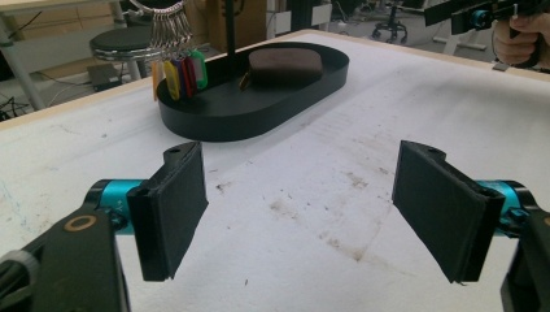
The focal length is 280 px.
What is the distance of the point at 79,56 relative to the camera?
5.016ft

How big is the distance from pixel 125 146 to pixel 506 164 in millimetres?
370

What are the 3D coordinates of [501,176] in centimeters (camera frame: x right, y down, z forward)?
(20.4, 1.9, 25.0)

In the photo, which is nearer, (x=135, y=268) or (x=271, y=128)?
(x=135, y=268)

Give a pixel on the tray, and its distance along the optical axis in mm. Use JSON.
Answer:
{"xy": [214, 122], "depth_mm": 271}

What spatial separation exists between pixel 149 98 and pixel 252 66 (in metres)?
0.14

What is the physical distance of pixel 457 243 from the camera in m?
0.07

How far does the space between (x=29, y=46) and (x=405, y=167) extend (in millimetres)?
1817

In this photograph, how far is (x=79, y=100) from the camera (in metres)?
0.36

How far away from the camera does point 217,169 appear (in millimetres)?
252

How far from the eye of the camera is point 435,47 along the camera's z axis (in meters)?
2.78

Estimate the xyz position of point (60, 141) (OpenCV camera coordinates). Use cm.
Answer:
(-21.9, -1.4, 28.6)

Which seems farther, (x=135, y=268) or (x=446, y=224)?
(x=135, y=268)

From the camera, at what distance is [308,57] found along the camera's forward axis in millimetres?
417

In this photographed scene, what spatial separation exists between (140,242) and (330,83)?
0.34 meters

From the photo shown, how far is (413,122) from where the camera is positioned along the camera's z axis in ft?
1.07

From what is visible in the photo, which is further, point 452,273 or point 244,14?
point 244,14

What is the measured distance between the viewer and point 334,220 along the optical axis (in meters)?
0.20
